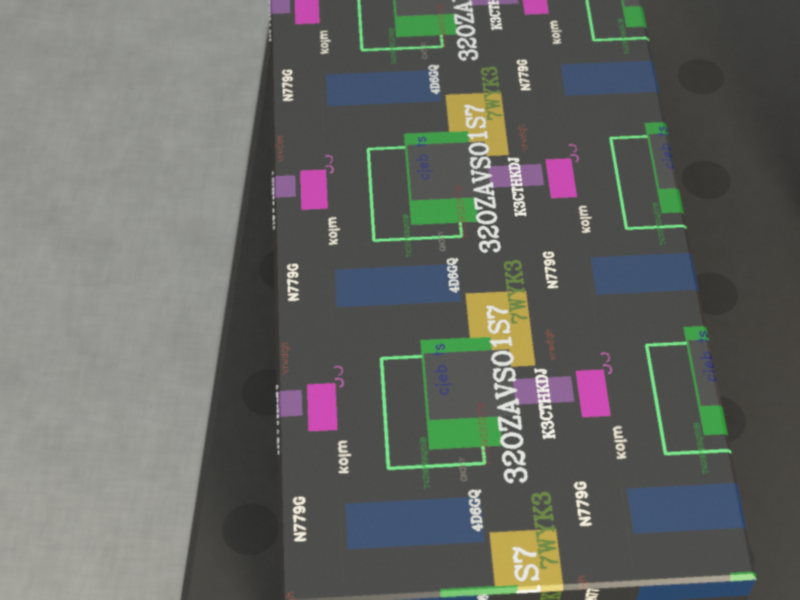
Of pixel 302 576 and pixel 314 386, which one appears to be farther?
pixel 314 386

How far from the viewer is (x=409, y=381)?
0.309 m

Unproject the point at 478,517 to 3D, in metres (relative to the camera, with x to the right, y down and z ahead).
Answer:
(0.015, 0.041, 0.293)

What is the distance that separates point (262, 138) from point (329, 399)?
0.358ft

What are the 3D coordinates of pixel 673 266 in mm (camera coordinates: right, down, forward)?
(58, -7, 324)

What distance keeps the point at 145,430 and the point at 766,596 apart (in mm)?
951

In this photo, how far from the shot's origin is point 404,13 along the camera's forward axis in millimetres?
363

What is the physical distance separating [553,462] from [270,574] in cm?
7.0

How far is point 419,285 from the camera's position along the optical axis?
321mm

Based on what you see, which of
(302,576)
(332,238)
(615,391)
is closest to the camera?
(302,576)

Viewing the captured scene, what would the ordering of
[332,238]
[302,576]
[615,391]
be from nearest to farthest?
[302,576]
[615,391]
[332,238]

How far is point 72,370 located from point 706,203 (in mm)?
949

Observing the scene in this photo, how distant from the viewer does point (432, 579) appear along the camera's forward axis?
286 mm

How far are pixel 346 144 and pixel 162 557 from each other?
2.890 feet

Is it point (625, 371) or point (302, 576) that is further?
point (625, 371)

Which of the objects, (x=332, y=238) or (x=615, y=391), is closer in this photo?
(x=615, y=391)

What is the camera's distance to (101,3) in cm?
148.8

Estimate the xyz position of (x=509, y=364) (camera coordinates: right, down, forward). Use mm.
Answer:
(22, 13, 311)

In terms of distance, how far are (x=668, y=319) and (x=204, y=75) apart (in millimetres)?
1166

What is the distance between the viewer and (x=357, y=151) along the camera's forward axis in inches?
13.41

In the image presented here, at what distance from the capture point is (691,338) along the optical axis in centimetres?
31.5

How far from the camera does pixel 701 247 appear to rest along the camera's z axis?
0.376 metres

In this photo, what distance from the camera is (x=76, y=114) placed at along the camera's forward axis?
4.634 feet
